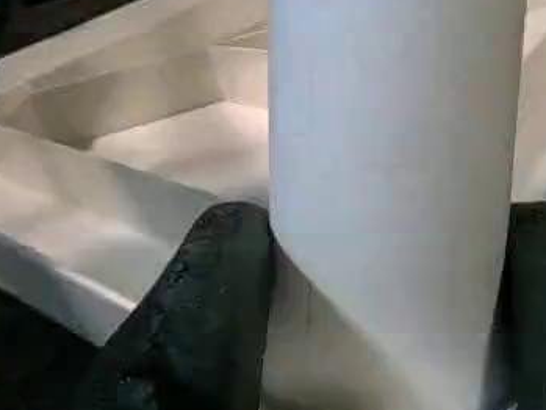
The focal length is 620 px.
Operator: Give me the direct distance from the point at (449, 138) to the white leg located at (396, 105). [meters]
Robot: Around 0.009 m
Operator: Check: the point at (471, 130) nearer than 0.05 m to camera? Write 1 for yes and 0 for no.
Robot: 0
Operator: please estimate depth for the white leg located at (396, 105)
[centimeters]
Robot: Around 8.3 cm
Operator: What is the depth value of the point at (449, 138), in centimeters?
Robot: Around 8.5 cm
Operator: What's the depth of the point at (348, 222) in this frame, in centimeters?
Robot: Around 8.8 cm
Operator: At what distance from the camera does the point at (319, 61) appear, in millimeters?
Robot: Around 86 mm
